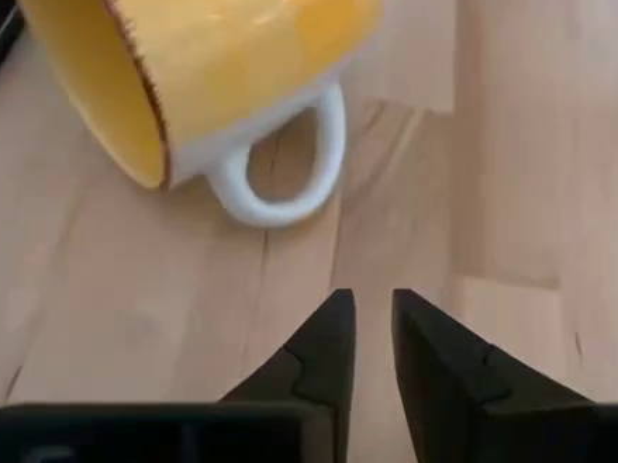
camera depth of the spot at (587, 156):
8 in
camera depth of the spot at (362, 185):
7 in
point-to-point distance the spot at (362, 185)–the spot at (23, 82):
6 in
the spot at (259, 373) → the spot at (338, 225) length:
5 in
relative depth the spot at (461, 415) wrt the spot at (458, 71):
-6 in
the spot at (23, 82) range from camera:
8 in
